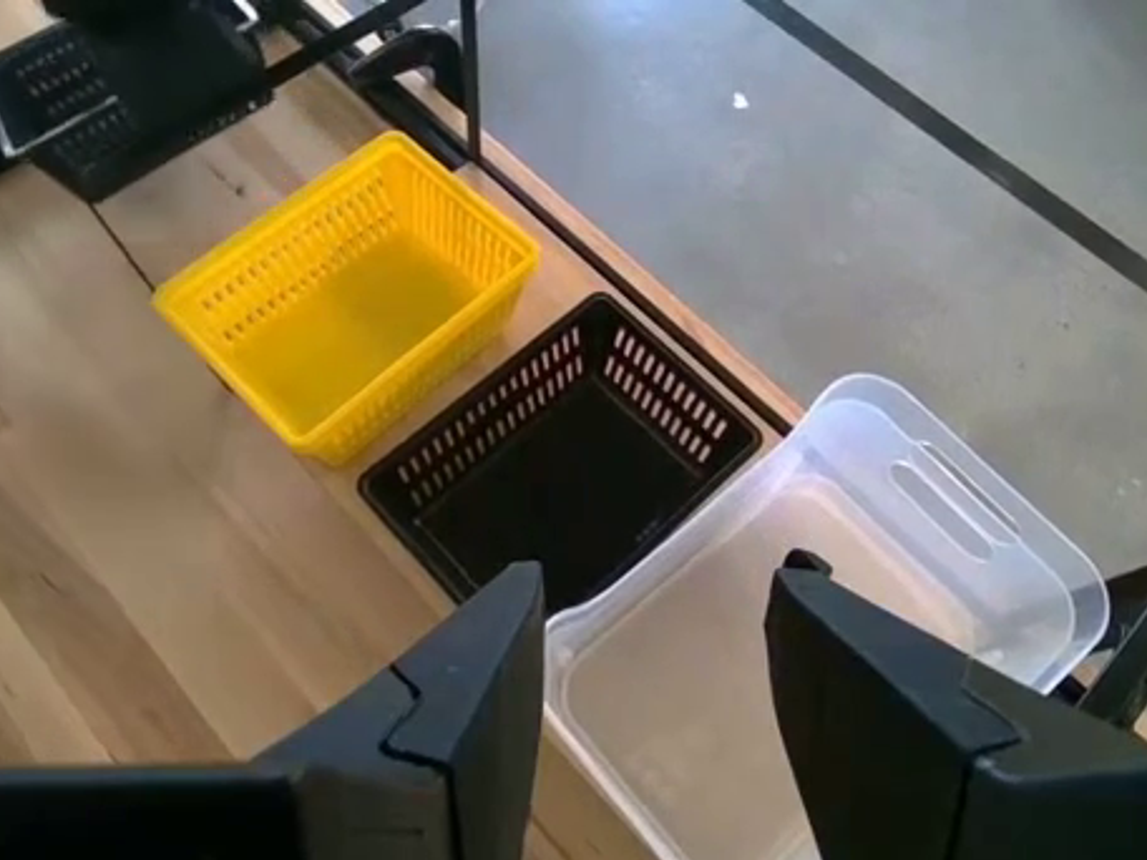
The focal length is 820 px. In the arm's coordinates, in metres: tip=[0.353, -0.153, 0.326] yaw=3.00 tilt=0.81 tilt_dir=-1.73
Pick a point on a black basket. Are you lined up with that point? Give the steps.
Black basket: at (559, 468)
Going straight down, the gripper lands at: (587, 782)
Error right in the image: about -0.018 m
Error up in the image: about 0.167 m
Image right, in the arm's axes = (cos(yaw), sin(yaw)) = (cos(3.00), sin(3.00)) = (-0.990, 0.141)
Image up, in the arm's axes = (-sin(yaw), cos(yaw)) = (-0.141, -0.990)
Move = error right * image right + error up * image up = -0.018 * (-0.990, 0.141) + 0.167 * (-0.141, -0.990) = (-0.006, -0.168) m
Goal = tip + move = (0.353, -0.153) + (-0.006, -0.168) = (0.347, -0.321) m
Distance to move = sqrt((-0.006)^2 + (-0.168)^2) = 0.168 m
Lined up (within 0.02 m)? 0.168 >= 0.02, so no
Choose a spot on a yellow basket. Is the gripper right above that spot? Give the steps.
Yellow basket: at (353, 297)
Going straight down, the gripper lands at: (587, 782)
Error right in the image: about -0.144 m
Error up in the image: about 0.269 m
Image right, in the arm's axes = (cos(yaw), sin(yaw)) = (cos(3.00), sin(3.00)) = (-0.990, 0.141)
Image up, in the arm's axes = (-sin(yaw), cos(yaw)) = (-0.141, -0.990)
Move = error right * image right + error up * image up = -0.144 * (-0.990, 0.141) + 0.269 * (-0.141, -0.990) = (0.105, -0.287) m
Goal = tip + move = (0.353, -0.153) + (0.105, -0.287) = (0.458, -0.440) m
Distance to move = sqrt(0.105^2 + (-0.287)^2) = 0.306 m
Lined up (within 0.02 m)? 0.306 >= 0.02, so no
